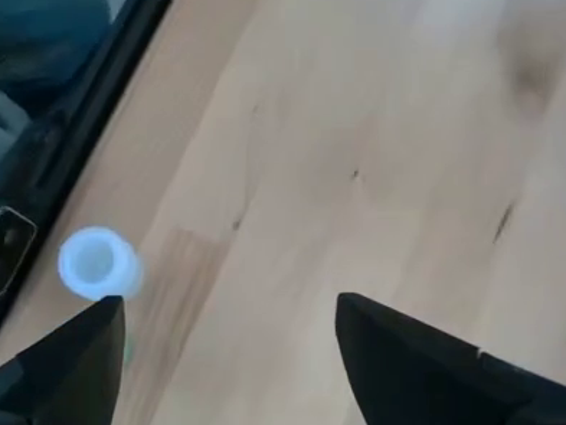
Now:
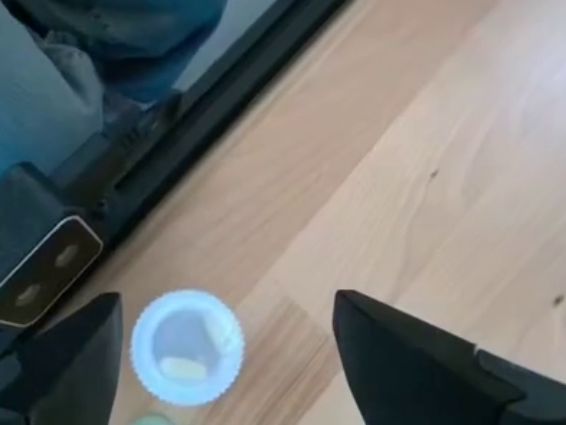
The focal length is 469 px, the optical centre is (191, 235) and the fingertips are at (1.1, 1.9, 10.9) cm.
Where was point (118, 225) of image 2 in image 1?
[46, 212]
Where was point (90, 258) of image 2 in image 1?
[29, 237]
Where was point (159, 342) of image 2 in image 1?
[78, 263]
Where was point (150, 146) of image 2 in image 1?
[52, 150]
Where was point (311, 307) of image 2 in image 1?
[192, 228]
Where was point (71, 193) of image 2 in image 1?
[2, 195]
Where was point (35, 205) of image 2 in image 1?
out of view
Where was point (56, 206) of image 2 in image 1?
out of view
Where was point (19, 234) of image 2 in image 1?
out of view
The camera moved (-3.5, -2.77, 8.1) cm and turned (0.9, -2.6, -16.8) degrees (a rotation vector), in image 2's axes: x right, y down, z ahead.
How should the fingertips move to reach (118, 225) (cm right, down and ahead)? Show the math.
In image 1: (46, 212)
Lens distortion: small
Corrected for the turn = (46, 212) rotated by (-0.9, 2.6, 16.8) degrees = (80, 182)
Parallax in y = 182 - 225 = -43 px
Pixels from centre = 182 - 235 = -53 px
Depth = (focal length * move down - pixels from centre * move ahead) / parallax = (469 * (-2.77) - (-53) * 8.1) / (-43) = (-1299.13 - (-429.3)) / (-43) = -869.83 / (-43) = 20.2 cm
Right of the camera = (x - centre x) * depth / focal length = (118 - 191) * 20.2 / 469 = -3.1 cm
Down from the camera = (y - centre y) * depth / focal length = (225 - 235) * 20.2 / 469 = -0.4 cm
From the fingertips = (right, down, depth) - fingertips = (-3.1, -0.4, 20.2) - (1.1, 1.9, 10.9) = (-4.2, -2.3, 9.3) cm
If I closed now, would that point be between the fingertips? no
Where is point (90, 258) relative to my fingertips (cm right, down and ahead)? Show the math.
In image 1: (29, 237)
Lens distortion: small
Corrected for the turn = (29, 237) rotated by (-0.9, 2.6, 16.8) degrees = (57, 201)
Parallax in y = 201 - 258 = -57 px
Pixels from centre = 201 - 235 = -34 px
Depth = (focal length * move down - pixels from centre * move ahead) / parallax = (469 * (-2.77) - (-34) * 8.1) / (-57) = (-1299.13 - (-275.4)) / (-57) = -1023.73 / (-57) = 18.0 cm
Right of the camera = (x - centre x) * depth / focal length = (90 - 191) * 18.0 / 469 = -3.9 cm
Down from the camera = (y - centre y) * depth / focal length = (258 - 235) * 18.0 / 469 = 0.9 cm
From the fingertips = (right, down, depth) - fingertips = (-3.9, 0.9, 18.0) - (1.1, 1.9, 10.9) = (-5.0, -1.0, 7.1) cm
If I closed now, would that point be between the fingertips? no
